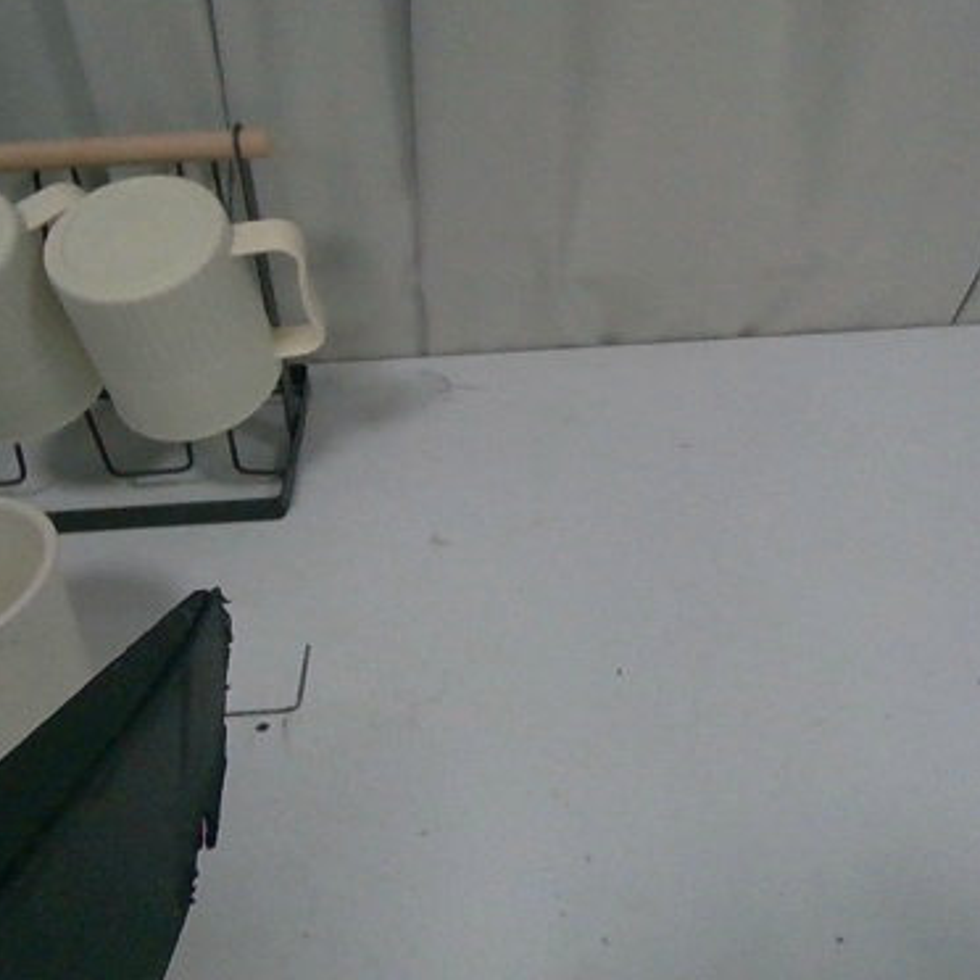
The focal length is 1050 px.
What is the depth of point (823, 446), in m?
0.568
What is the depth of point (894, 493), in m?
0.533
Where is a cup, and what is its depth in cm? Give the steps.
Location: (148, 270)
Edge pixels: (135, 179), (253, 409)
Size in the image = sqrt((253 - 135)**2 + (409 - 179)**2) = 259 px
Real size ~ 11.4 cm
Depth = focal length * real size / size in the image = 1050 * 11.4 / 259 = 46.2 cm
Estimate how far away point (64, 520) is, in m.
0.518
